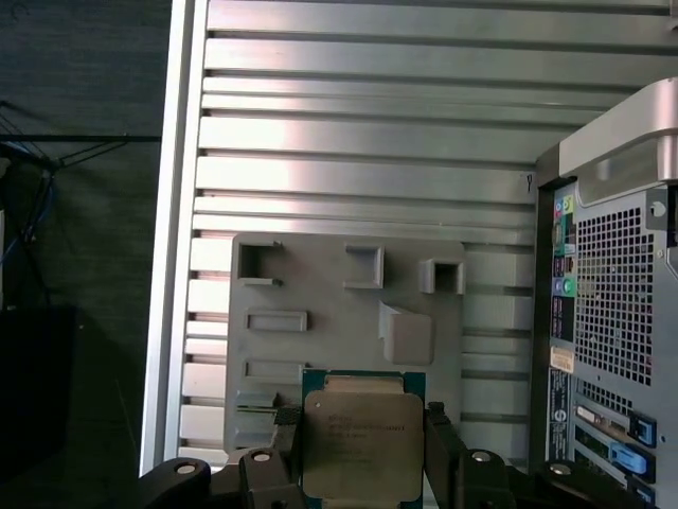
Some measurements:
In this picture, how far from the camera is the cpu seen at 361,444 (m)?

0.149

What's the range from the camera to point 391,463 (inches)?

5.8

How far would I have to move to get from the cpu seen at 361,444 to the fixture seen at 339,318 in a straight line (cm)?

24.3

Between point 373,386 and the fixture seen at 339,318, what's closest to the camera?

point 373,386

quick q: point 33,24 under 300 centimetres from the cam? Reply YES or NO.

YES.

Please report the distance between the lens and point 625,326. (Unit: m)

0.279

